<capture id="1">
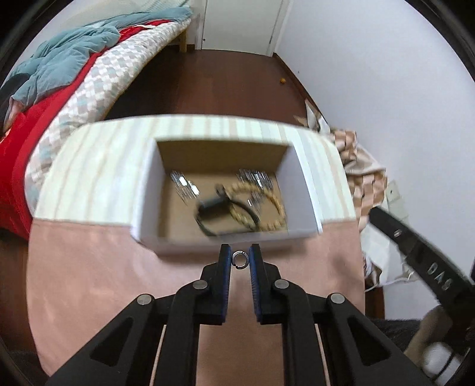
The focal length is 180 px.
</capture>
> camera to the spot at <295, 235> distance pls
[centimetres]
16.9 centimetres
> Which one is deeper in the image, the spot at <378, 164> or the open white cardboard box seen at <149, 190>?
the spot at <378, 164>
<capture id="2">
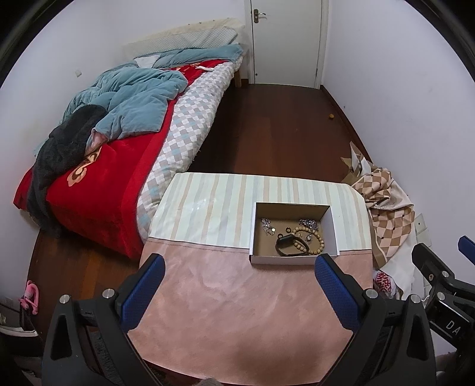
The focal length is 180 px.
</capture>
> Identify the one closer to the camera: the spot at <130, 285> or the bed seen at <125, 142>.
the spot at <130, 285>
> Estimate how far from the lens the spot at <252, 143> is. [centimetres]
129.9 centimetres
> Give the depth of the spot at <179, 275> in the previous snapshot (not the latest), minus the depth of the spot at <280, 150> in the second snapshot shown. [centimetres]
-104.6 centimetres
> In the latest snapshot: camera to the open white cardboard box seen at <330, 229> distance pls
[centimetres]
36.2 centimetres
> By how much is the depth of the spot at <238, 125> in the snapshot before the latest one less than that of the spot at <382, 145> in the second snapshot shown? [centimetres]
56.3 centimetres
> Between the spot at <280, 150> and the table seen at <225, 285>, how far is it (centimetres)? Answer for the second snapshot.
108.0 centimetres
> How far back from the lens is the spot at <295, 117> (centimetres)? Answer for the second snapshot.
149.7 centimetres
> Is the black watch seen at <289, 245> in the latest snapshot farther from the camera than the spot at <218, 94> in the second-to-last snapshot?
no
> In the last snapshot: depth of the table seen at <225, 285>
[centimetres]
36.5 centimetres
